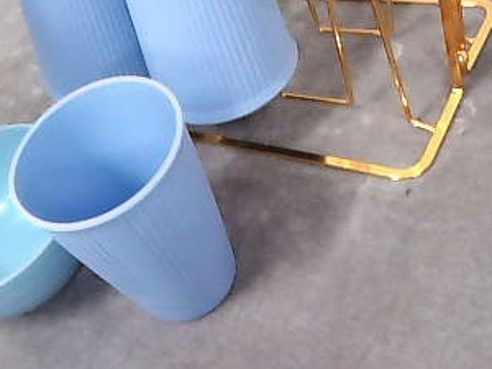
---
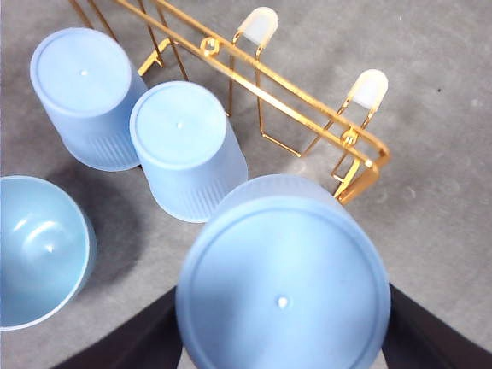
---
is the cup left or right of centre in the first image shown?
left
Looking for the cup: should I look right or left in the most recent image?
left
